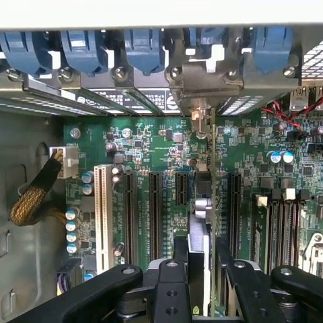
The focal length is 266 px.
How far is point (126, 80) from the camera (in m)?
0.10
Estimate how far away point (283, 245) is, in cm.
21.0
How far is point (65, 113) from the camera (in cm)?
19.0
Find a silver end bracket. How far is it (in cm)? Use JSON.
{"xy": [201, 84], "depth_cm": 9.8}
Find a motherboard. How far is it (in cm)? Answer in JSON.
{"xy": [255, 135], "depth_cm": 20.6}
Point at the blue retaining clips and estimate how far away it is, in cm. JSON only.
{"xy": [144, 46], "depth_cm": 8.3}
